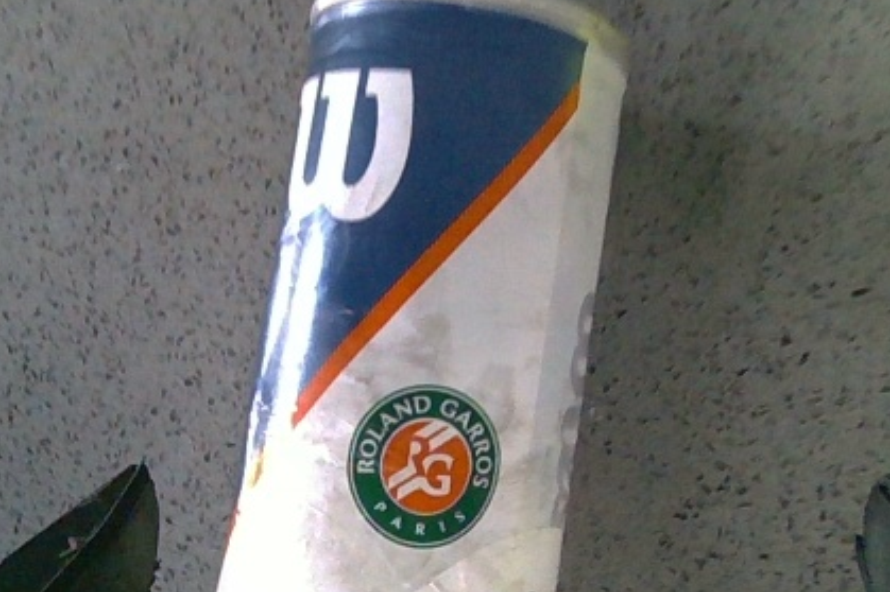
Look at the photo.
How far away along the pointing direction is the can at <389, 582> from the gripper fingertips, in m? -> 0.035 meters
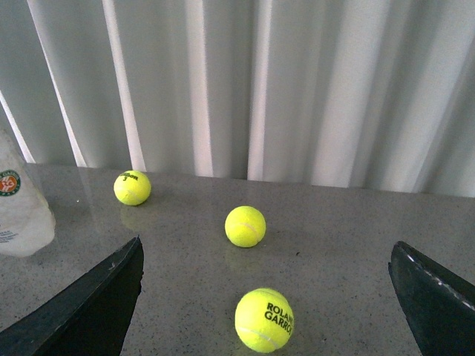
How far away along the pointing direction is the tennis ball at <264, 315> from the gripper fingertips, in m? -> 0.122 meters
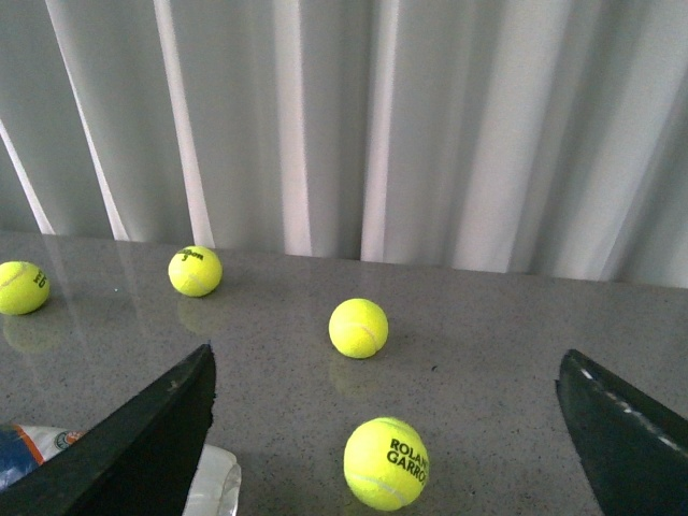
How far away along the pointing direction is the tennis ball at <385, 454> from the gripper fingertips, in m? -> 0.125 meters
